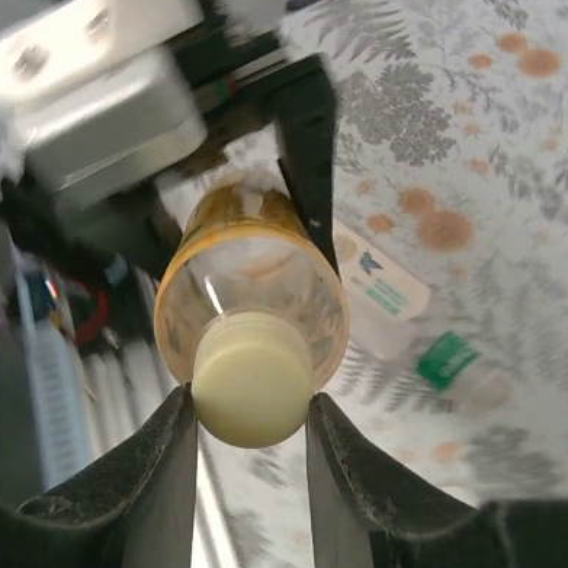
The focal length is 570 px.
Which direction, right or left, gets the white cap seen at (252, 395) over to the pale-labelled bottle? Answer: right
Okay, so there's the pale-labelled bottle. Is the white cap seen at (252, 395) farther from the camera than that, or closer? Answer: closer
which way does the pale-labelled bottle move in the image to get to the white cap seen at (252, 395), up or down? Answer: down
